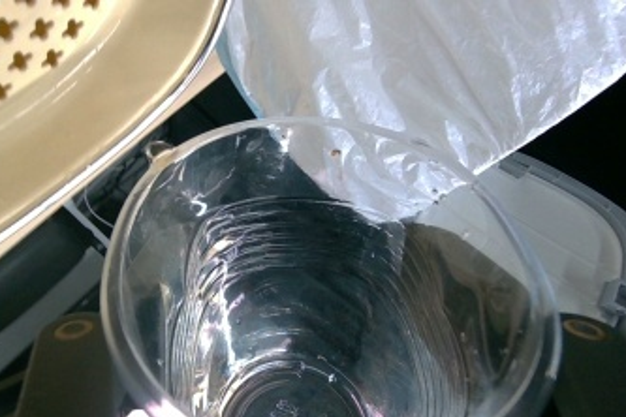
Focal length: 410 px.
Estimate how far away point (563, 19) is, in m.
0.149
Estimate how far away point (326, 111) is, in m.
0.194
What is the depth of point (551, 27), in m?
0.151
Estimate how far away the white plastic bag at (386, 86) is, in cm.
18.2
